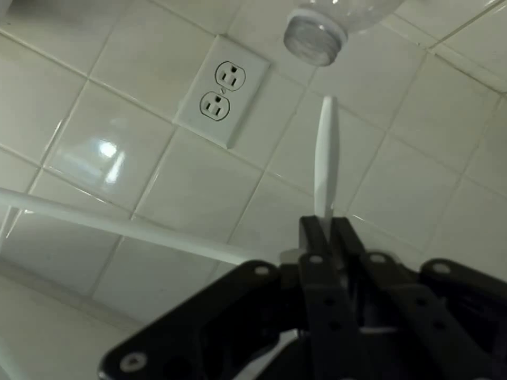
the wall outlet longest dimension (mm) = 111
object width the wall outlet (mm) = 72
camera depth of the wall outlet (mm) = 440
